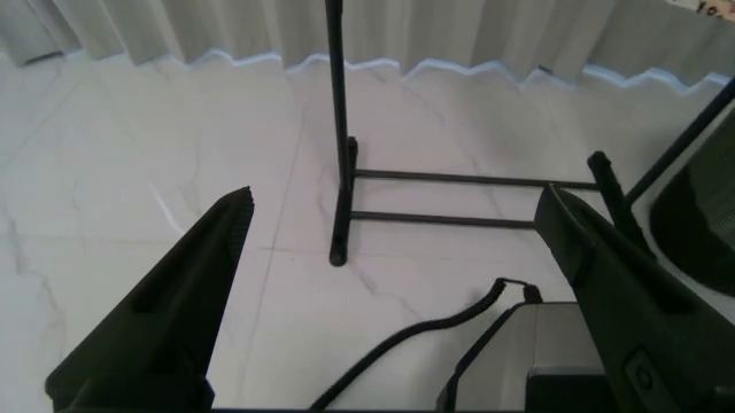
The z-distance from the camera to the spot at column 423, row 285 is 835mm.
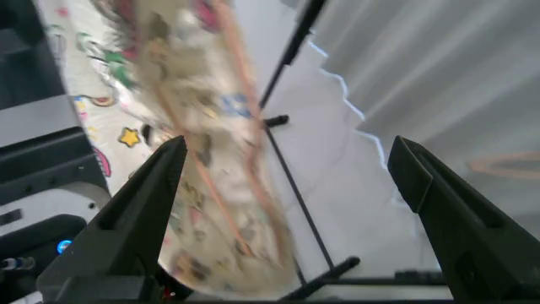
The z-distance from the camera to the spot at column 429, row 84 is 1103mm.
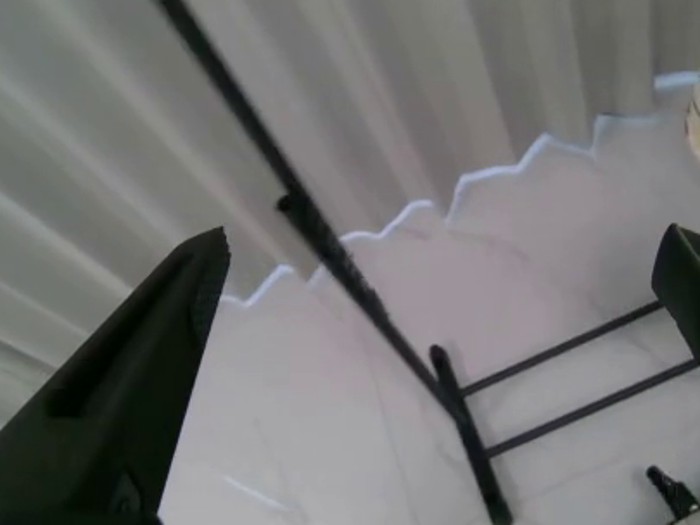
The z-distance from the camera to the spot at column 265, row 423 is 1345mm.
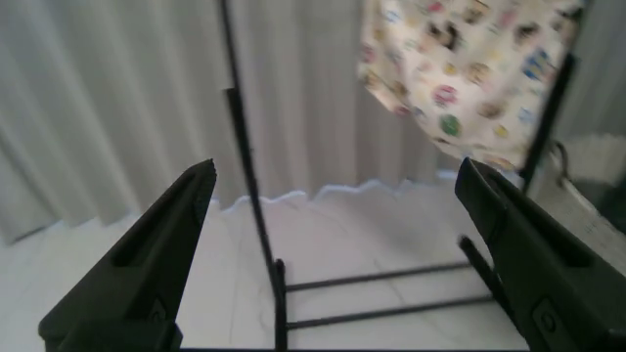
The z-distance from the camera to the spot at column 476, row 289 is 1042mm.
